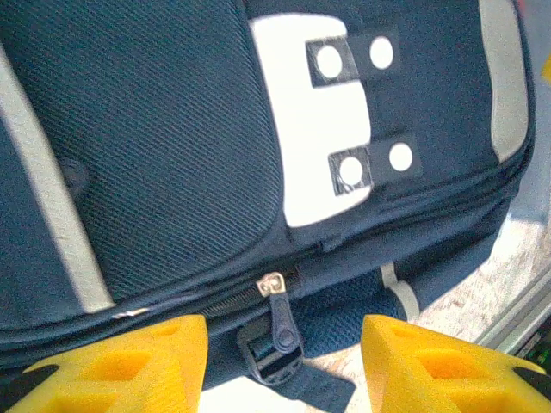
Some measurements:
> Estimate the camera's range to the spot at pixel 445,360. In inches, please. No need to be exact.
about 3 in
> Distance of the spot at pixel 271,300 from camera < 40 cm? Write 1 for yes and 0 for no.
1
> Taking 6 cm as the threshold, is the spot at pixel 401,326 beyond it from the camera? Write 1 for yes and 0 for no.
1
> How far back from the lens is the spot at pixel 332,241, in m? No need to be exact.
about 0.18 m
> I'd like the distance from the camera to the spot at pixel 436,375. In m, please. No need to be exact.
about 0.07 m
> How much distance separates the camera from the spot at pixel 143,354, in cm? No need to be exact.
about 7 cm
